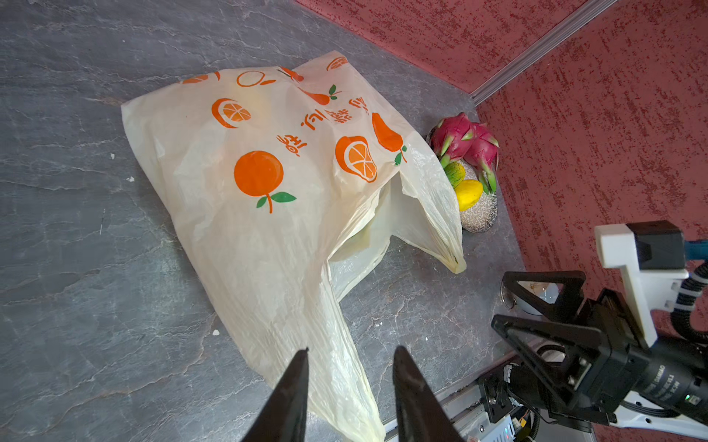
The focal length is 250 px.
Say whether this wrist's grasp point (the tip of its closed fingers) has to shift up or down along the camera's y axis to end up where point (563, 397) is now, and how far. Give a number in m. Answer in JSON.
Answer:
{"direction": "down", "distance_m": 0.092}

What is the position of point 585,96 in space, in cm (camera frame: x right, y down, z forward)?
(62.3, -30.6, 65.6)

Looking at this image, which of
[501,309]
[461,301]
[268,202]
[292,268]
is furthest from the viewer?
[501,309]

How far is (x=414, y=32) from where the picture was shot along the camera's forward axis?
63.3 centimetres

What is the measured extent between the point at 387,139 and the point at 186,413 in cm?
33.9

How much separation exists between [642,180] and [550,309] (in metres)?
0.551

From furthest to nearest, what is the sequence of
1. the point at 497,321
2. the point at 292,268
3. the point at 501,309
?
the point at 501,309
the point at 497,321
the point at 292,268

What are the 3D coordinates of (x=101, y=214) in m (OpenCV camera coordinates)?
(-0.251, -0.005, 0.249)

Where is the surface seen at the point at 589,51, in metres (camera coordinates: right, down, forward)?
(0.628, -0.415, 0.650)

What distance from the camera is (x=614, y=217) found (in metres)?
0.609

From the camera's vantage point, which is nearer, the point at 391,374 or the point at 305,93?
the point at 305,93

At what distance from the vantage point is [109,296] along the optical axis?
9.23 inches

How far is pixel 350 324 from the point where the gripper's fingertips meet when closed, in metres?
0.280

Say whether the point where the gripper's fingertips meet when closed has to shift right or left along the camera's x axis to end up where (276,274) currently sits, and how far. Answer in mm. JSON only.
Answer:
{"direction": "left", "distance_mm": 57}

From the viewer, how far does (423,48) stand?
2.223 feet

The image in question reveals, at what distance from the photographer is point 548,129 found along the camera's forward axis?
724 millimetres

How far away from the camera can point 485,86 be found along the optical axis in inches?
33.62

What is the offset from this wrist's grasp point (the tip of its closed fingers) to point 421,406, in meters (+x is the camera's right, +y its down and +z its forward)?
(0.019, -0.004, -0.029)

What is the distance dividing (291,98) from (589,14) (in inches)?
33.93

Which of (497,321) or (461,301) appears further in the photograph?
(461,301)

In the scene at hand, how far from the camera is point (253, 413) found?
268 mm

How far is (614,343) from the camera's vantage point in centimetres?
19.3

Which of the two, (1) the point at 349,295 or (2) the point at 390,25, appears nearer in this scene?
(1) the point at 349,295

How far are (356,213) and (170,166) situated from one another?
0.166m

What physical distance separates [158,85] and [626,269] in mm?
521

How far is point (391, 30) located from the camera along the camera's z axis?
618mm

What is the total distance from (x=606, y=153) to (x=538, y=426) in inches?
24.38
